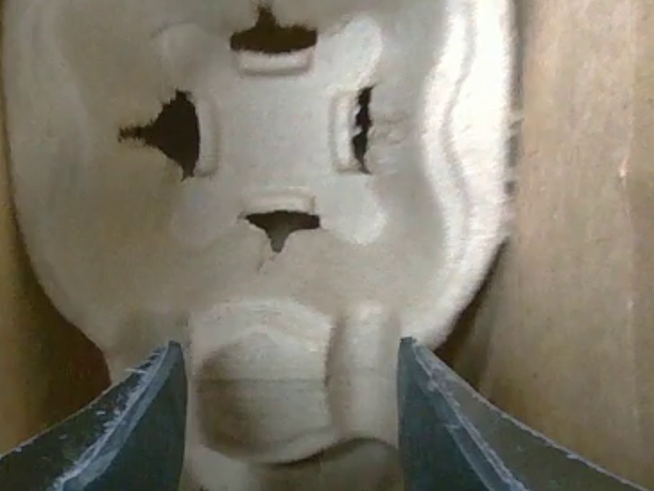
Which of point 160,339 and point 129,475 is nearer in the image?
point 129,475

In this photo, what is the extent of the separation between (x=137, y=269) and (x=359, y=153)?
5.3 cm

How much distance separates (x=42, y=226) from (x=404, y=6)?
84 millimetres

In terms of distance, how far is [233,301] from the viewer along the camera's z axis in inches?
6.09

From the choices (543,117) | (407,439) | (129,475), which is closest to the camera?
(129,475)

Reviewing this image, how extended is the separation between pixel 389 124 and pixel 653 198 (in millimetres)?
63

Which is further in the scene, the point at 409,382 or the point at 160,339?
the point at 160,339

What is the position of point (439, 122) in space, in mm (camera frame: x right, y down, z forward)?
(22, -24, 156)

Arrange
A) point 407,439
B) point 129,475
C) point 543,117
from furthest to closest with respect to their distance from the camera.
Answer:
1. point 543,117
2. point 407,439
3. point 129,475

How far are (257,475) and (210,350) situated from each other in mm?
28

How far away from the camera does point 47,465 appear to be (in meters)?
0.086

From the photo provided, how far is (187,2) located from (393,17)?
0.042 meters

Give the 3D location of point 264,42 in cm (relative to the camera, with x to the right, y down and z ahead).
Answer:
(-1.4, -4.3, 16.7)

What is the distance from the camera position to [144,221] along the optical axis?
161mm

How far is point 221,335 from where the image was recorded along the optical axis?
0.152 metres

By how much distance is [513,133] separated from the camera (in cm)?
15.9

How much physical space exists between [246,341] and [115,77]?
0.199ft

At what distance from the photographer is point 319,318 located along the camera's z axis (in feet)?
0.504

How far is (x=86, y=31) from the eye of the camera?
0.154m

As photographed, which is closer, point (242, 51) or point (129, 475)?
point (129, 475)

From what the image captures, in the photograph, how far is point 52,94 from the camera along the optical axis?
0.499ft

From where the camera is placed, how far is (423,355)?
0.135 m

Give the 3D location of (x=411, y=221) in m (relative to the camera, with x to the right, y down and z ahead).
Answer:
(0.017, -0.005, 0.161)
